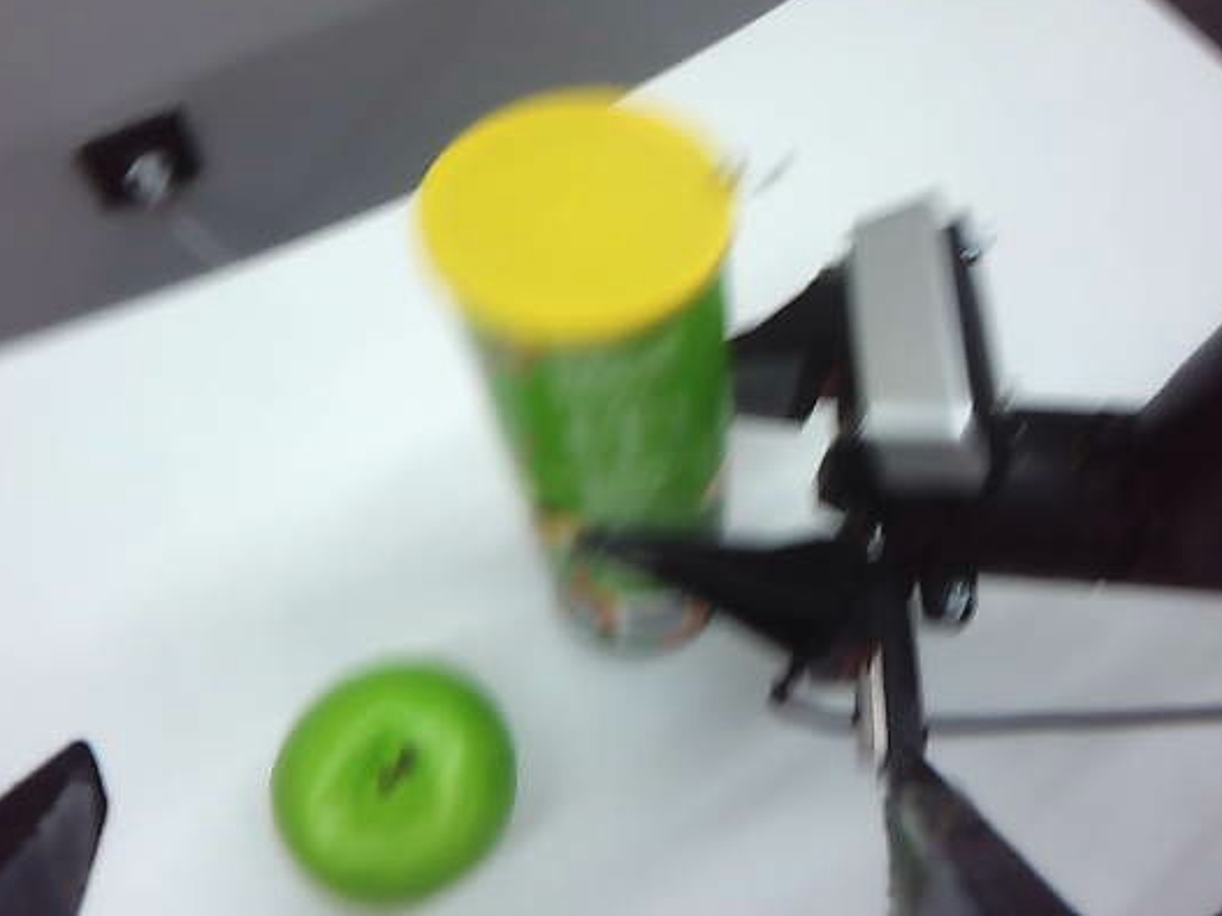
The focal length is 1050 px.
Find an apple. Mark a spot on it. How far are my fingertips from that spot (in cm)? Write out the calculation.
Where the fingertips would meet: at (487, 784), depth: about 9.5 cm
Apple: at (393, 775), depth: about 33.2 cm
Forward = object depth - fingertip depth = 33.2 - 9.5 = 23.7 cm
Right of the fingertips: about -5.3 cm
Down from the fingertips: about 9.2 cm
Straight-line distance = sqrt(forward^2 + right^2 + down^2) = sqrt(23.7^2 + (-5.3)^2 + 9.2^2) = 26.0 cm
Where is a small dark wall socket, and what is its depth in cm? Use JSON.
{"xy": [135, 163], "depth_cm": 89.8}
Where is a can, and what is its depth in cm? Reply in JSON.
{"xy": [578, 209], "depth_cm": 22.5}
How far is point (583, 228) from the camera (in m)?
0.22
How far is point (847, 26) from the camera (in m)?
0.59
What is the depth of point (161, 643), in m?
0.41
